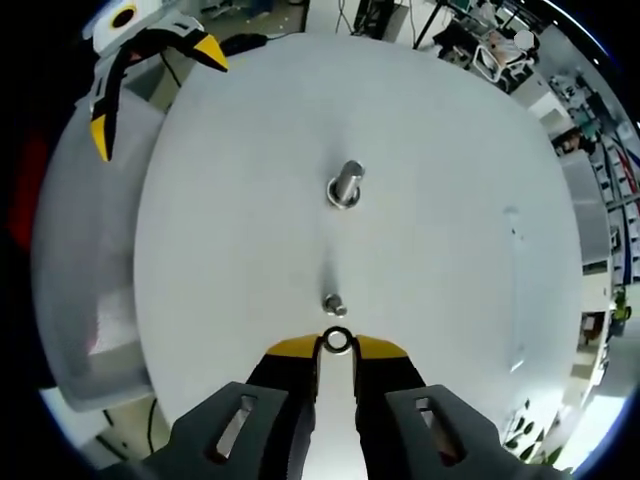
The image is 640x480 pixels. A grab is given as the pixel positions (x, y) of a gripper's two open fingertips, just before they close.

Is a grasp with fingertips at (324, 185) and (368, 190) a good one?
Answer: Yes

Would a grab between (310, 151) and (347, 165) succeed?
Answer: No

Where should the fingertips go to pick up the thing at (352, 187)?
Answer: [[327, 175], [365, 193]]

